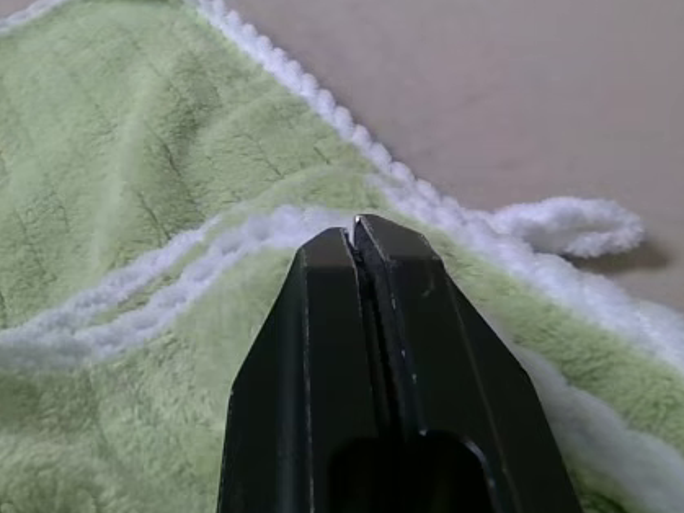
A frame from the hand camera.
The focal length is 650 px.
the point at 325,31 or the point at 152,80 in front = the point at 152,80
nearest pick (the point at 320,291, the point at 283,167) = the point at 320,291
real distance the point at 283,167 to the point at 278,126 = 0.023 m
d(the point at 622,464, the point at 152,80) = 0.169 m
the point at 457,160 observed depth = 0.174 m
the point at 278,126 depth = 0.176 m
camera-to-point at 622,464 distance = 0.082 m
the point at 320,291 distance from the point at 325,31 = 0.180 m
